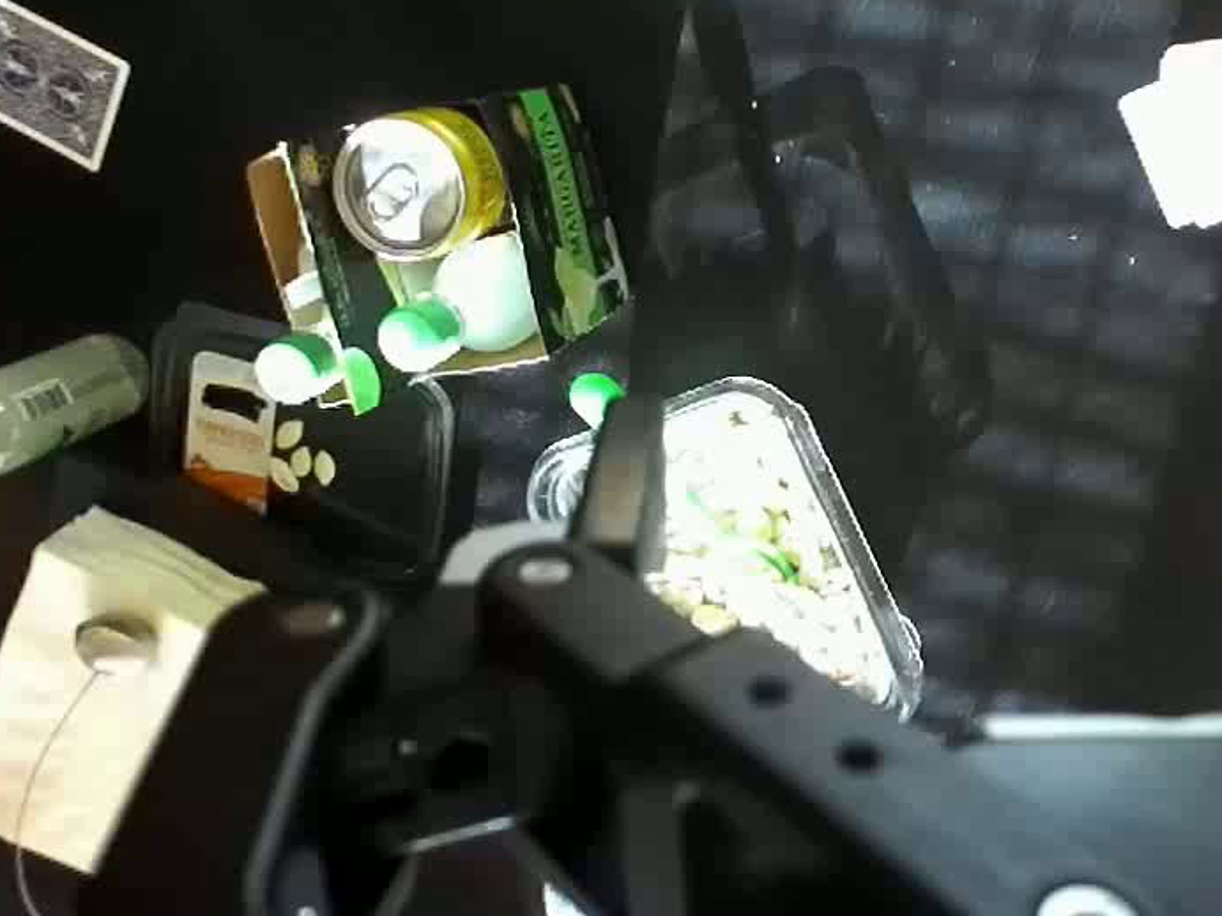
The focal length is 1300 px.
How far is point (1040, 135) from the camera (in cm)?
59.0
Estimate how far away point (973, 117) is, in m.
0.595
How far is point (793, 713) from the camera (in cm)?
8.9
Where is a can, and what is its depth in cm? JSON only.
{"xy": [421, 197], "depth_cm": 49.8}
